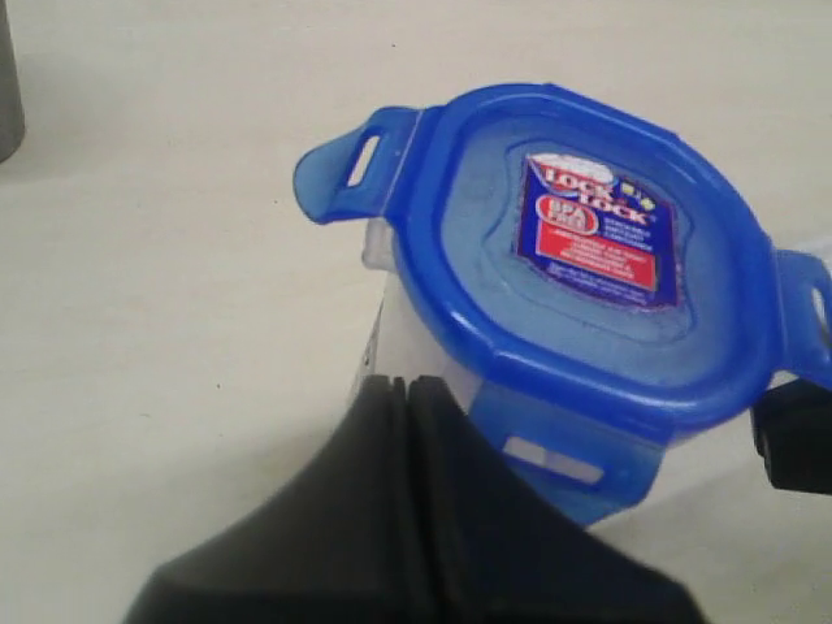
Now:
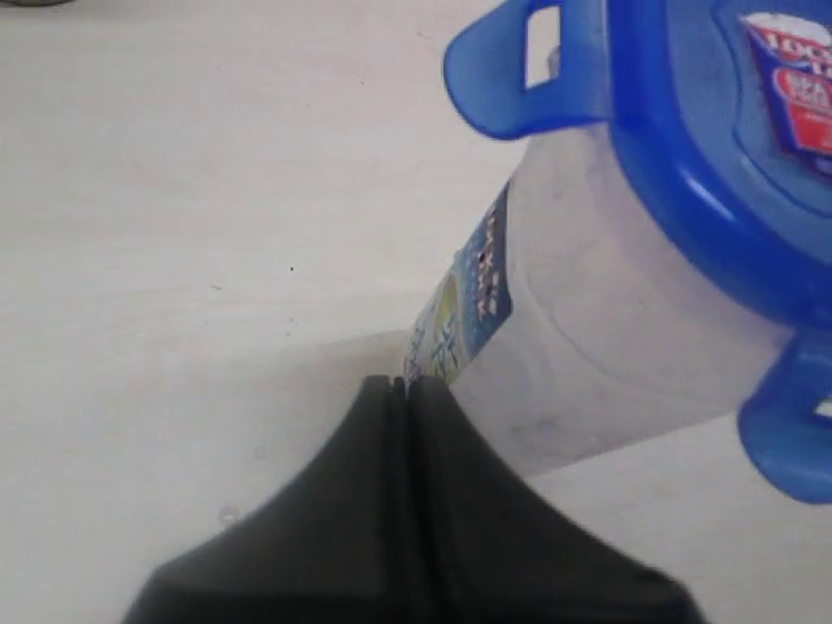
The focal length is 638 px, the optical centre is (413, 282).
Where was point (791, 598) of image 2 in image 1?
out of view
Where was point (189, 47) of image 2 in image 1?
[113, 183]
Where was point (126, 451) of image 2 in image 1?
[73, 582]
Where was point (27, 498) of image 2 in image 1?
out of view
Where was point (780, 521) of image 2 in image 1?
[708, 558]
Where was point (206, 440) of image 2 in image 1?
[149, 560]
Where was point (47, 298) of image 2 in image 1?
out of view
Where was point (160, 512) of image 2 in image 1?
out of view
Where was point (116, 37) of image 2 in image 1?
[43, 183]
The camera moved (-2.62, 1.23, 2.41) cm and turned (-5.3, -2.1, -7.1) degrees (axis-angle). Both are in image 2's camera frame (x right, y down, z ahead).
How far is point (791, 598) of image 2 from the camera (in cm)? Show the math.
Match in image 1: out of view, so can't triangulate
Depth ≈ 25.9 cm
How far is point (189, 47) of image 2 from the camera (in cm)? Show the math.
Match in image 1: (113, 183)
Lens distortion: small
With the camera's turn undone = (113, 183) rotated by (5.3, 2.1, 7.1) degrees = (153, 88)
Parallax in y = 88 − 47 = 41 px
Pixels from centre = 88 − 282 = -194 px
Depth = (focal length × move down − pixels from centre × move ahead) / parallax = (638 × 1.23 − (-194) × 2.41) / 41 = (784.74 − (-467.54)) / 41 = 1252.28 / 41 = 30.5 cm
